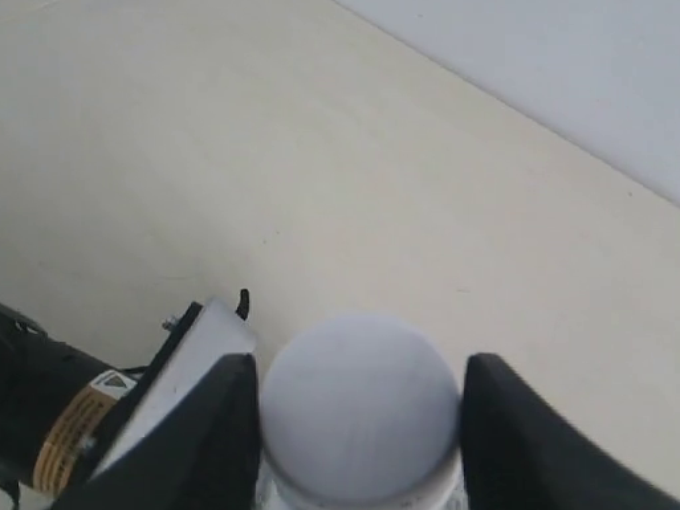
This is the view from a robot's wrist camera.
farther from camera: the spot at pixel (19,19) or the spot at pixel (353,183)?
(1) the spot at pixel (353,183)
(2) the spot at pixel (19,19)

(2) the spot at pixel (19,19)

farther from camera: the spot at pixel (154,288) or the spot at pixel (7,318)?
(1) the spot at pixel (7,318)
(2) the spot at pixel (154,288)

(2) the spot at pixel (154,288)

farther from camera: the spot at pixel (619,403) or the spot at pixel (332,305)?
(1) the spot at pixel (619,403)
(2) the spot at pixel (332,305)

(2) the spot at pixel (332,305)

Could you estimate how far the spot at pixel (338,451) is from the camera?
(1) 0.045 metres
(2) 0.112 metres
(3) 0.071 metres
(4) 0.177 metres

(2) 0.112 metres

Straight-line distance, the spot at pixel (353,183) to the spot at pixel (154,288)?
(1) 0.159 metres
(2) 0.233 metres

(1) 0.159 metres

